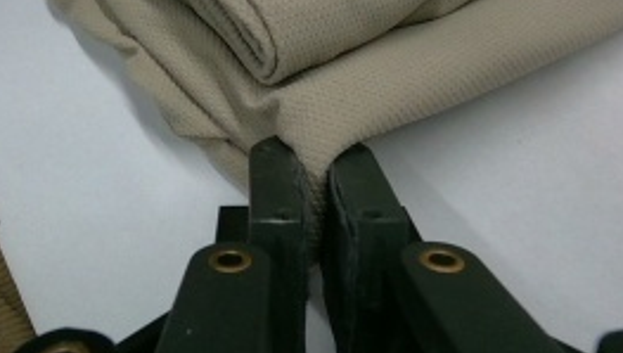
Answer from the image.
what is distance of the surface at x=121, y=202 to the camera
(Unit: cm) No need to be exact. Spell it out. -> Twelve centimetres.
Judging by depth only, is the surface at x=200, y=1 nearer to the viewer than the surface at x=50, y=72? Answer yes or no. -> Yes.
Distance of the surface at x=527, y=13 from the lens in cm? No need to be exact. Spell it out. -> Ten centimetres.
Estimate how far the surface at x=200, y=1 lies from the surface at x=50, y=72 in the physical scene. (Unit: cm) No need to be exact. Spell it out. -> Six centimetres.
At what distance from the camera does the surface at x=467, y=93 appear in cm? No need to be exact. Spell it out. -> Ten centimetres.
